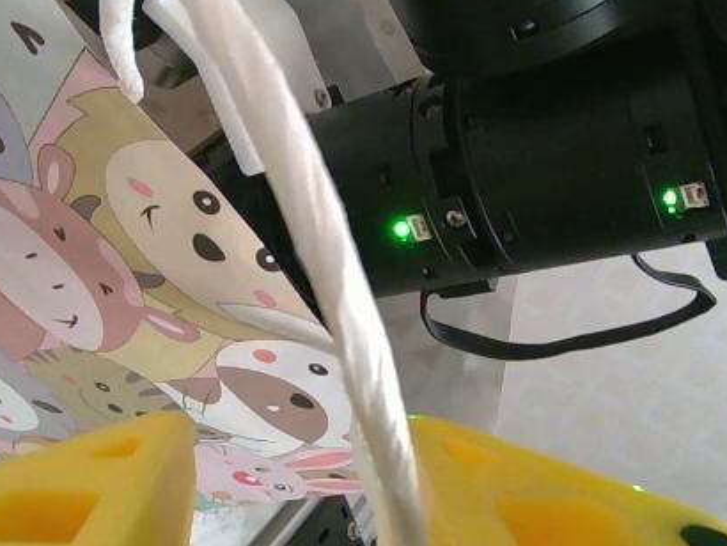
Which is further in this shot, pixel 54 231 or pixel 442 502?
pixel 54 231

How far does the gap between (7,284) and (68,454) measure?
9.1 cm

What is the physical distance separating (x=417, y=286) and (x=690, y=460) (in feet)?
2.070

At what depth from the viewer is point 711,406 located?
2.238 feet

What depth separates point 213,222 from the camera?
0.119m

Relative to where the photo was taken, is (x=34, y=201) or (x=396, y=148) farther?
(x=396, y=148)

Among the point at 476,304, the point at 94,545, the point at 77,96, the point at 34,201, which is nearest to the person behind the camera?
the point at 94,545

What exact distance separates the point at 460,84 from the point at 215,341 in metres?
0.079

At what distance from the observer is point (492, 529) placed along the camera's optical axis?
66mm

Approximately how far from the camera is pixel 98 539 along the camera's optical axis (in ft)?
0.197

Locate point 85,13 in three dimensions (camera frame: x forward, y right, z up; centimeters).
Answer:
(17.3, -7.3, 6.8)

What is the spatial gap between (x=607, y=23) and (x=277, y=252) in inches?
3.84

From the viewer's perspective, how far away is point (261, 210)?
0.183m

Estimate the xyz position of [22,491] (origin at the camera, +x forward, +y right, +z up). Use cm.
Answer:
(6.8, -3.5, -2.2)

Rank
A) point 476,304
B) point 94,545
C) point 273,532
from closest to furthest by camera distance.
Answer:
point 94,545
point 476,304
point 273,532

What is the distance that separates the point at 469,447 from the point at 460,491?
1.1 centimetres

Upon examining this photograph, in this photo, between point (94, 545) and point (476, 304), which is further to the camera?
point (476, 304)

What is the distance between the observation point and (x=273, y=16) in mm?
209

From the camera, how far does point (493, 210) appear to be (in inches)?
6.23

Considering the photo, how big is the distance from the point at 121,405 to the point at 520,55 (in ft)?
0.401

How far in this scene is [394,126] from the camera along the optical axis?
166 millimetres

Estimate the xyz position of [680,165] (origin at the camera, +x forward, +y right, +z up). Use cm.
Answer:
(14.0, 6.1, 2.1)

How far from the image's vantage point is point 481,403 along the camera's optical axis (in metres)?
0.248
